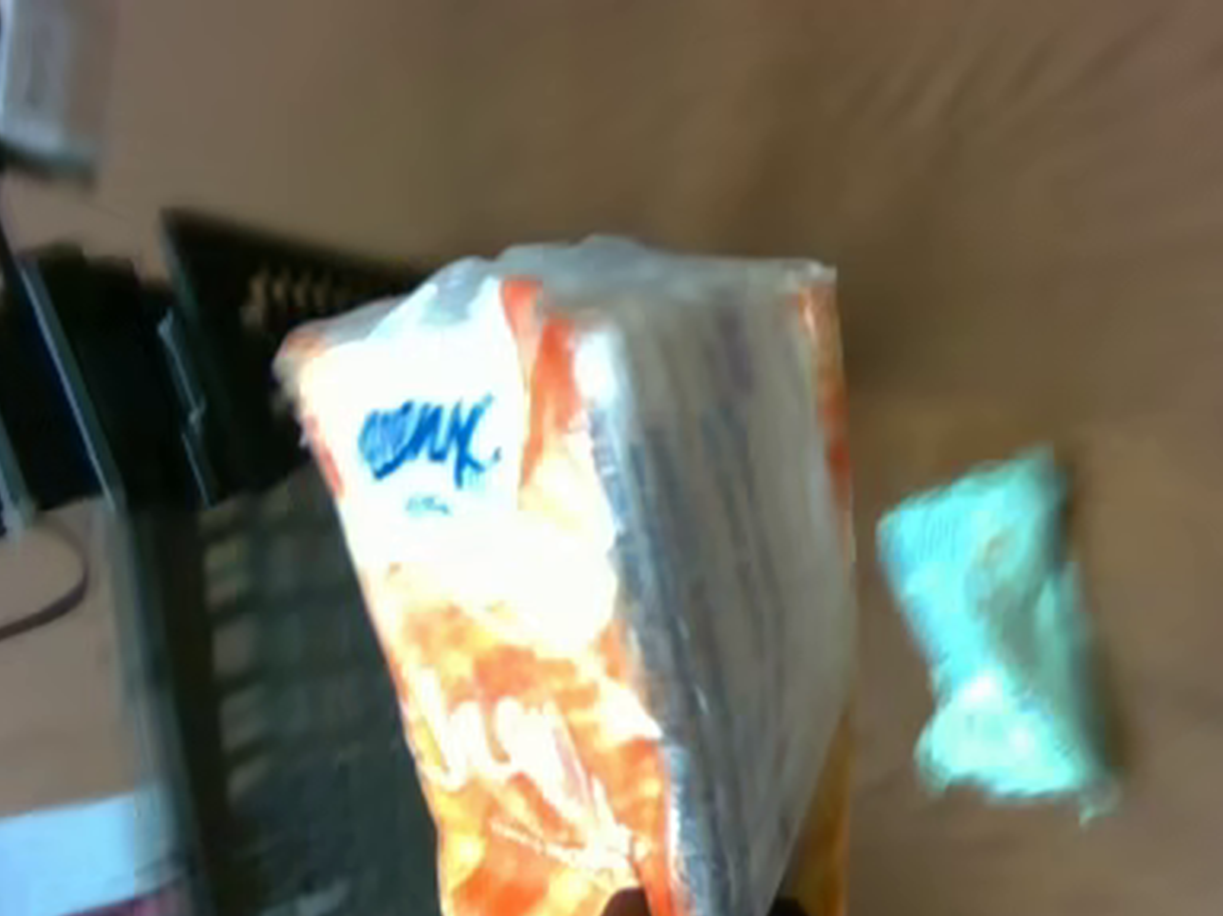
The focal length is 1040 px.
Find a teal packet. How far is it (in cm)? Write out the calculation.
Position in the image: (972, 540)
Edge pixels: (965, 476), (1017, 798)
Span in pixels = √((1017 - 965)² + (798 - 476)²) = 326 px
Actual span ≈ 11.3 cm
Depth = focal length × actual span / span in pixels = 1040 × 11.3 / 326 = 36.0 cm
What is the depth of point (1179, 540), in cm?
32.1
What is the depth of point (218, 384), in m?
0.240
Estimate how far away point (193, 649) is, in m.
0.447
